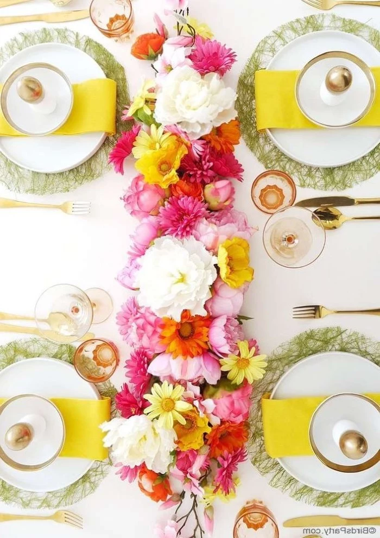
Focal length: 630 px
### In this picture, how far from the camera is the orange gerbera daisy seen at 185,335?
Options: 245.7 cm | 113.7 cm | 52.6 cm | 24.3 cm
113.7 cm

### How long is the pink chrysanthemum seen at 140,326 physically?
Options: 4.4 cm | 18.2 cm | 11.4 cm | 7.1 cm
11.4 cm

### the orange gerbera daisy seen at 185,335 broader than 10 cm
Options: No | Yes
No

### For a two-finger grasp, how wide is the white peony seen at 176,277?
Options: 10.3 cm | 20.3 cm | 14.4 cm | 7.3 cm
14.4 cm

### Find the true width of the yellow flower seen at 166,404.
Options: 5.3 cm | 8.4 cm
8.4 cm

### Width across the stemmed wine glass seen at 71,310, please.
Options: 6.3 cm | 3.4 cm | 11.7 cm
11.7 cm

